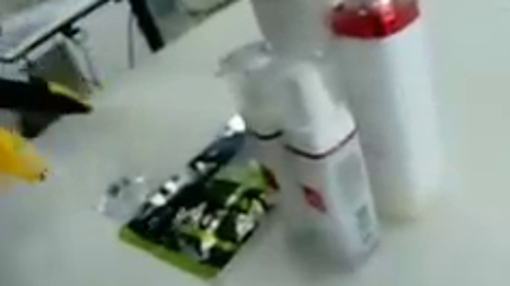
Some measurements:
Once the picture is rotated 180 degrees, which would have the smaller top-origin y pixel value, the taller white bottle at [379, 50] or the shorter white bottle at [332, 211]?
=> The shorter white bottle
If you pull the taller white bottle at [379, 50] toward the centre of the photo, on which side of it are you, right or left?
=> Left
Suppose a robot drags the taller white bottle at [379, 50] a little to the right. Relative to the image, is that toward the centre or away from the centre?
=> Away from the centre
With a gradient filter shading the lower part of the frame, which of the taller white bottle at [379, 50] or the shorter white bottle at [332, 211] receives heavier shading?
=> The shorter white bottle
